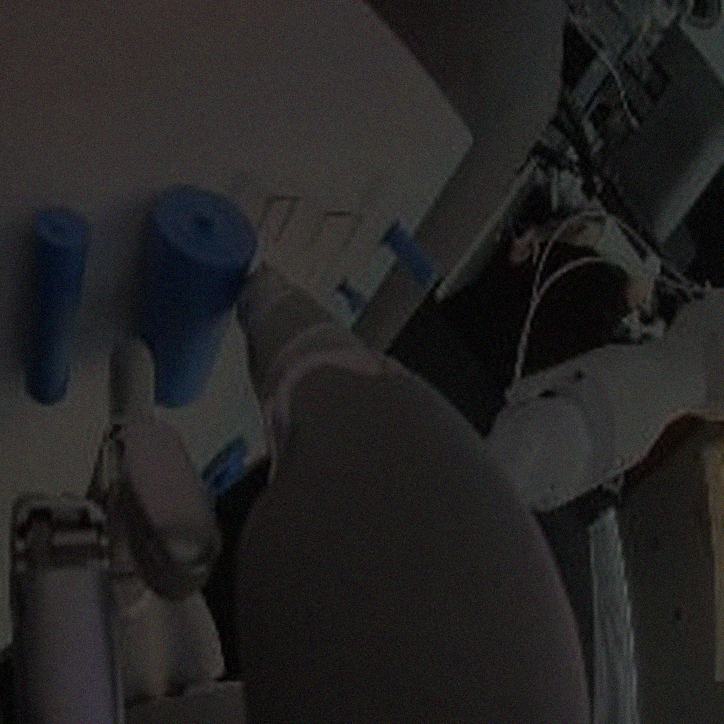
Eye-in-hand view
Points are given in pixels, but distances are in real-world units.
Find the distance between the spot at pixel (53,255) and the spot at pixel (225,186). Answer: About 7.3 cm.
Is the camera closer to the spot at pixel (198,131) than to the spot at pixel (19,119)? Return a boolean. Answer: False
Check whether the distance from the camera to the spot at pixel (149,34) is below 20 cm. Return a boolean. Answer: True
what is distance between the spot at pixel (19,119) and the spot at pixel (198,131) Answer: About 5.6 cm.
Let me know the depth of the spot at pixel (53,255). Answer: About 7.5 cm.
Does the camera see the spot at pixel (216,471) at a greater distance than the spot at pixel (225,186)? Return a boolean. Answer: True
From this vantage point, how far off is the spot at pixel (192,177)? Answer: About 12.1 cm.
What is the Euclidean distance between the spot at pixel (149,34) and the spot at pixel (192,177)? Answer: About 4.4 cm.
